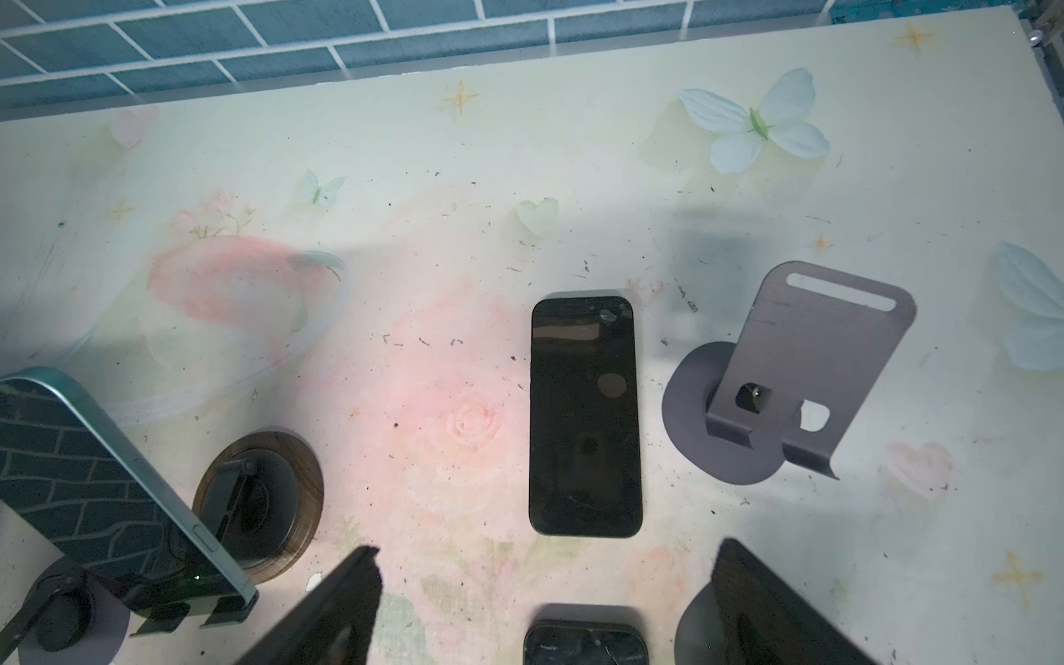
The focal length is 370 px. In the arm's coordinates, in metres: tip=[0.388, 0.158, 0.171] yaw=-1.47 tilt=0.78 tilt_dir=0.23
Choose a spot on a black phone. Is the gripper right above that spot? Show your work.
Black phone: at (585, 486)
Going straight down, the gripper lands at: (567, 507)
Error right in the picture ≈ 0.011 m
Error up in the picture ≈ 0.013 m
Picture right, in the arm's axes = (cos(yaw), sin(yaw)) = (cos(-1.47), sin(-1.47)) = (0.101, -0.995)
Picture up, in the arm's axes = (-sin(yaw), cos(yaw)) = (0.995, 0.101)
Move = error right × picture right + error up × picture up = 0.011 × (0.101, -0.995) + 0.013 × (0.995, 0.101) = (0.014, -0.010) m
Goal = tip + move = (0.388, 0.158) + (0.014, -0.010) = (0.402, 0.148) m
Length of the move = √(0.014² + (-0.010)²) = 0.017 m
Lined up (within 0.02 m)? 0.017 < 0.02, so yes
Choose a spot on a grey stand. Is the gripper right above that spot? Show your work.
Grey stand: at (814, 347)
Going straight down, the gripper lands at: (567, 507)
Error right in the picture ≈ 0.118 m
Error up in the picture ≈ 0.071 m
Picture right, in the arm's axes = (cos(yaw), sin(yaw)) = (cos(-1.47), sin(-1.47)) = (0.101, -0.995)
Picture up, in the arm's axes = (-sin(yaw), cos(yaw)) = (0.995, 0.101)
Move = error right × picture right + error up × picture up = 0.118 × (0.101, -0.995) + 0.071 × (0.995, 0.101) = (0.083, -0.110) m
Goal = tip + move = (0.388, 0.158) + (0.083, -0.110) = (0.471, 0.048) m
Length of the move = √(0.083² + (-0.110)²) = 0.138 m
Lined up (within 0.02 m)? 0.138 ≥ 0.02, so no
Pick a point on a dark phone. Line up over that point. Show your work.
Dark phone: at (559, 643)
Going straight down, the gripper lands at: (567, 507)
Error right in the picture ≈ -0.007 m
Error up in the picture ≈ -0.068 m
Picture right, in the arm's axes = (cos(yaw), sin(yaw)) = (cos(-1.47), sin(-1.47)) = (0.101, -0.995)
Picture up, in the arm's axes = (-sin(yaw), cos(yaw)) = (0.995, 0.101)
Move = error right × picture right + error up × picture up = -0.007 × (0.101, -0.995) + (-0.068) × (0.995, 0.101) = (-0.068, 0.000) m
Goal = tip + move = (0.388, 0.158) + (-0.068, 0.000) = (0.320, 0.158) m
Length of the move = √((-0.068)² + 0.000²) = 0.068 m
Lined up already (within 0.02 m)? 0.068 ≥ 0.02, so no
